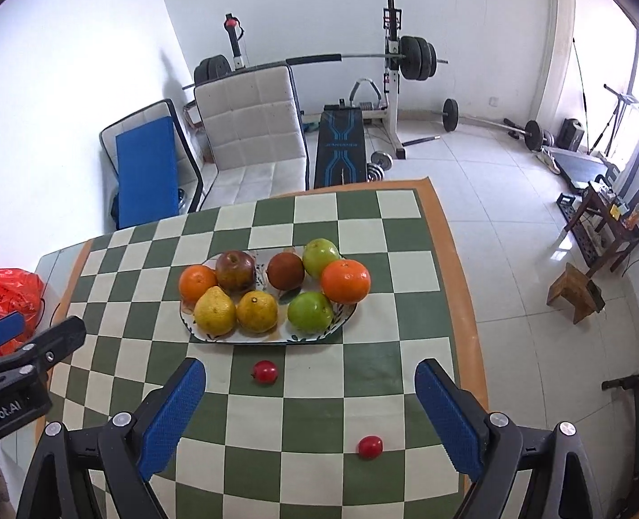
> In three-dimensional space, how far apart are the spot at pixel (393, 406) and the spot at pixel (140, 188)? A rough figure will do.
114 cm
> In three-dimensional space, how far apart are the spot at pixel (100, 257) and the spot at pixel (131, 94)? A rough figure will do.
116 cm
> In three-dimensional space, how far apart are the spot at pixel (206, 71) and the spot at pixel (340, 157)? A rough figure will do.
101 cm
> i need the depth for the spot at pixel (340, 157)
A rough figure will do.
154 cm
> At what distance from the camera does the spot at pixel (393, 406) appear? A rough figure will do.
31 cm
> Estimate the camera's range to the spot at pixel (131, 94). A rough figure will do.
106 cm
